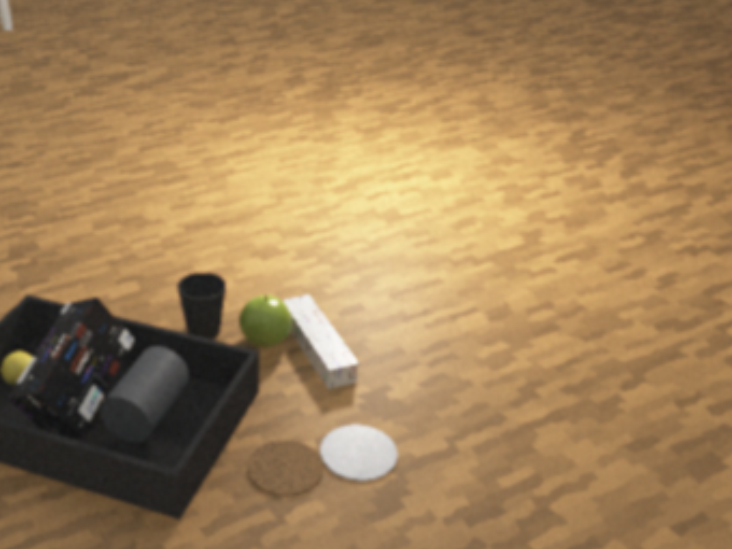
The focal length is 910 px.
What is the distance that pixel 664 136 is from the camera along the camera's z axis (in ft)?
6.982

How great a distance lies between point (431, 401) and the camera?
1.311m

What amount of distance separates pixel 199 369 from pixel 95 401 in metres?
0.178

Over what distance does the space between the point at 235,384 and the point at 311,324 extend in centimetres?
22.2

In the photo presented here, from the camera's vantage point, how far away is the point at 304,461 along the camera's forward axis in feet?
3.883

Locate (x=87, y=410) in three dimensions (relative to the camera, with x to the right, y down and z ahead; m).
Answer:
(-0.362, 0.176, 1.150)

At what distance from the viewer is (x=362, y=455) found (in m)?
1.202

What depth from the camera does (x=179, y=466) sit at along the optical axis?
41.79 inches

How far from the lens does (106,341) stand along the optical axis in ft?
3.937

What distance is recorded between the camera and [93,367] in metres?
1.172

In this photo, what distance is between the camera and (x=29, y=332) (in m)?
1.344

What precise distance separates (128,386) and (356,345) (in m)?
0.405

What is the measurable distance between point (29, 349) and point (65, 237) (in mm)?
339

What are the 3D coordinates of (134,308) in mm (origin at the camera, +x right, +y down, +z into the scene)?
(-375, 55, 1451)

